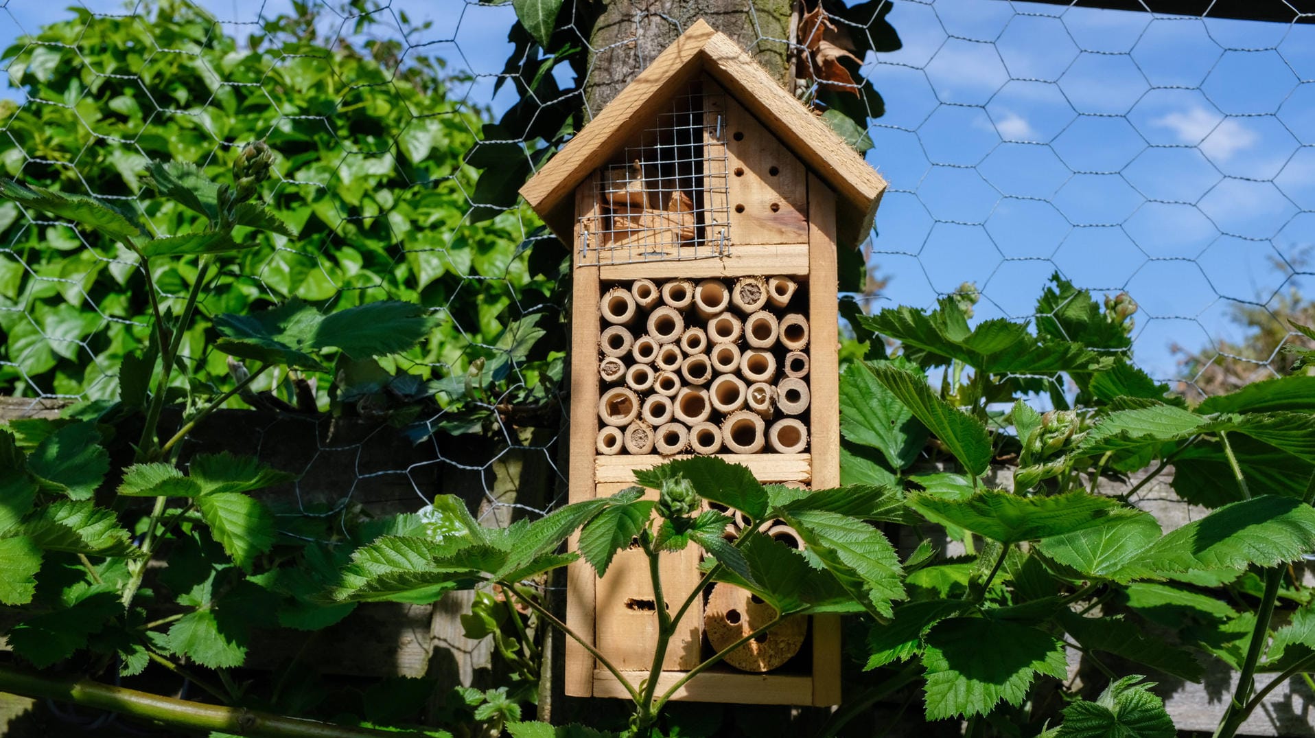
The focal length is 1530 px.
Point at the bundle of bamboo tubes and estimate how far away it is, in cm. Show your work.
Position in the image: (703, 367)
Edges: (600, 370), (808, 362)
Span in pixels = √((808 - 600)² + (370 - 362)²) = 208 px
Actual span ≈ 8.8 cm
Distance from the camera = focal length · actual span / span in pixels = 1530 · 8.8 / 208 = 64.7 cm
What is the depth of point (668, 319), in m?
0.655
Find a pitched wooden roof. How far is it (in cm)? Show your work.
Position in the image: (747, 95)
Edges: (576, 134), (884, 179)
Span in pixels = √((884 - 576)² + (179 - 134)²) = 311 px
Actual span ≈ 13.2 cm
Distance from the camera = focal length · actual span / span in pixels = 1530 · 13.2 / 311 = 64.9 cm
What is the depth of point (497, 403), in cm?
77.2
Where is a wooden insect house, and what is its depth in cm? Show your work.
Position in the image: (705, 342)
Edges: (694, 695), (705, 27)
Span in pixels = √((705 - 694)² + (695 - 27)²) = 668 px
Actual span ≈ 28.3 cm
Distance from the camera = focal length · actual span / span in pixels = 1530 · 28.3 / 668 = 64.8 cm
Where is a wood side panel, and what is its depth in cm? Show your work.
Position in the image: (825, 408)
Edges: (813, 175), (825, 704)
Span in pixels = √((825 - 813)² + (704 - 175)²) = 529 px
Actual span ≈ 21.9 cm
Distance from the camera = focal length · actual span / span in pixels = 1530 · 21.9 / 529 = 63.3 cm
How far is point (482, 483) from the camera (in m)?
0.764
